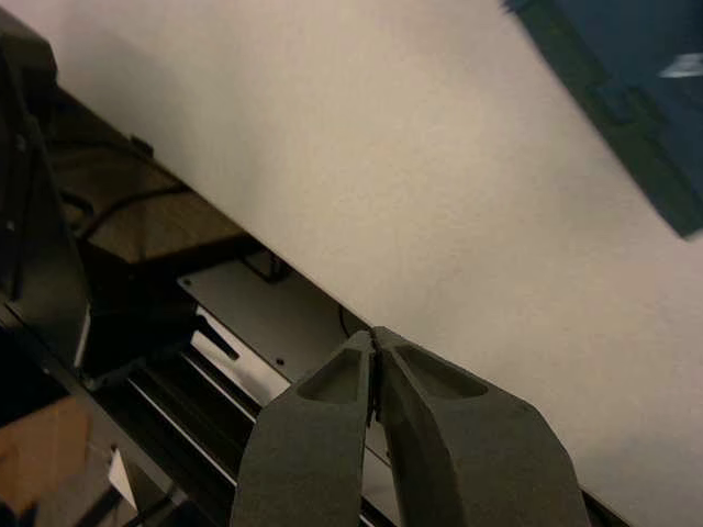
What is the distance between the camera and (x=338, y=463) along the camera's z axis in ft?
0.232

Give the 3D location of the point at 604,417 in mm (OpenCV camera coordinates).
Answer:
(147, 90, 271)

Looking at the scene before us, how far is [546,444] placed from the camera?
0.074 metres

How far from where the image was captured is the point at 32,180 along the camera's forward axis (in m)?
0.292

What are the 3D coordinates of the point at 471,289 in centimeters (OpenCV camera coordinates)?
(7.5, 1.6, 29.1)

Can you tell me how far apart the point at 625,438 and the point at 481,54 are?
0.234 metres

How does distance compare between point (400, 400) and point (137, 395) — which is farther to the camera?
point (137, 395)

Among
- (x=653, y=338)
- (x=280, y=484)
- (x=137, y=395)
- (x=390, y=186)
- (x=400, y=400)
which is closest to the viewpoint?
(x=280, y=484)

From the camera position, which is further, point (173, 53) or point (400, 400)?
point (173, 53)

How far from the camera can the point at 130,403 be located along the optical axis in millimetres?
347

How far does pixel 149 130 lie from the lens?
0.391 m

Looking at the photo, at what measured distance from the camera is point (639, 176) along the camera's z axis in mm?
164

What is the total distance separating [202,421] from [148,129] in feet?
0.803

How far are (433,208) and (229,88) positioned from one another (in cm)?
17.8

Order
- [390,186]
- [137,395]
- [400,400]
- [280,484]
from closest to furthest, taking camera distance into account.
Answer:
[280,484]
[400,400]
[390,186]
[137,395]

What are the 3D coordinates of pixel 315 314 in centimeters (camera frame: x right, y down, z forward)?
(-4.2, 6.0, 55.2)

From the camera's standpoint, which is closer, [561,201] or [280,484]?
[280,484]

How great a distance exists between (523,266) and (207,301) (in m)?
0.360

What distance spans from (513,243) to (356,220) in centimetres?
10.3

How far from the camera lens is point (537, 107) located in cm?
25.2

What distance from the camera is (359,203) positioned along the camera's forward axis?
314 mm

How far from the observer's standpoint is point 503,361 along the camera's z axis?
29.2 cm

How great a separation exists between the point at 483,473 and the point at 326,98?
0.279 meters
